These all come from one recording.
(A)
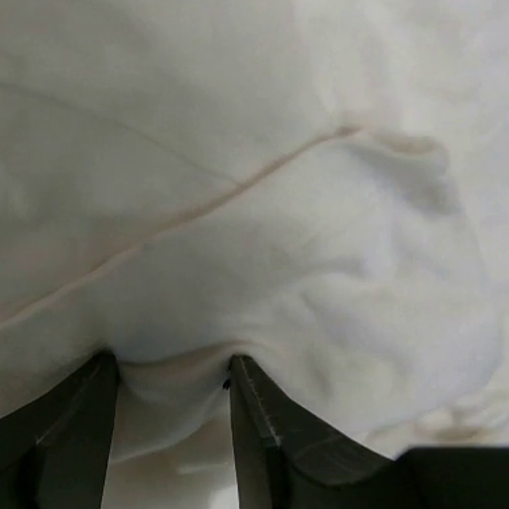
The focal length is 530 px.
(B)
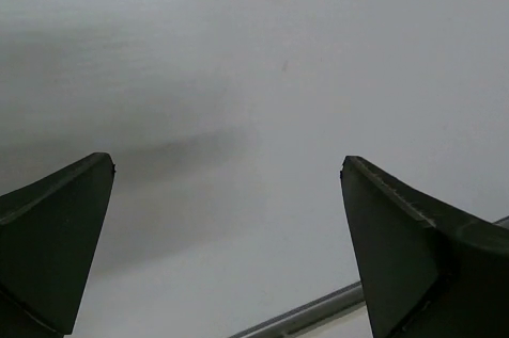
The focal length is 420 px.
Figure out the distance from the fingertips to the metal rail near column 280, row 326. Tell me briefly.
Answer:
roughly 24.5 centimetres
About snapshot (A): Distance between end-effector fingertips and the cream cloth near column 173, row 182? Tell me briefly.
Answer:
Estimated at 5.2 centimetres.
